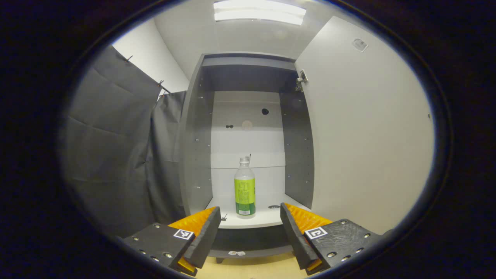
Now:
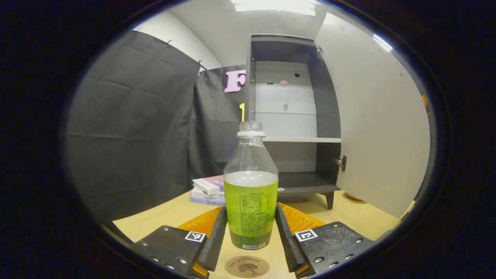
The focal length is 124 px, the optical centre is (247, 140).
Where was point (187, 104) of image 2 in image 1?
[143, 140]
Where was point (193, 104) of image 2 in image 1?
[149, 139]
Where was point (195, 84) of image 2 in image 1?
[152, 113]
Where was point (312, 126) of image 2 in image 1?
[278, 182]
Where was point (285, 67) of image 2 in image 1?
[250, 101]
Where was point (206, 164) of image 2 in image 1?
[169, 207]
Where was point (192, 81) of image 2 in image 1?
[150, 109]
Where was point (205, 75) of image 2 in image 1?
[165, 101]
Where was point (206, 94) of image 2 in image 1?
[163, 127]
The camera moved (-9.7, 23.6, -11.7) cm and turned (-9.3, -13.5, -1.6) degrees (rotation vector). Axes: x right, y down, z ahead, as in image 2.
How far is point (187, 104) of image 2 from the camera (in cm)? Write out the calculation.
Same point in image 1: (143, 140)
Lens distortion: too large to triangulate
Depth by eye ≈ 114.9 cm
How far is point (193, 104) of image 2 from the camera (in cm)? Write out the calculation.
Same point in image 1: (149, 139)
Lens distortion: too large to triangulate
Depth by eye ≈ 120.4 cm
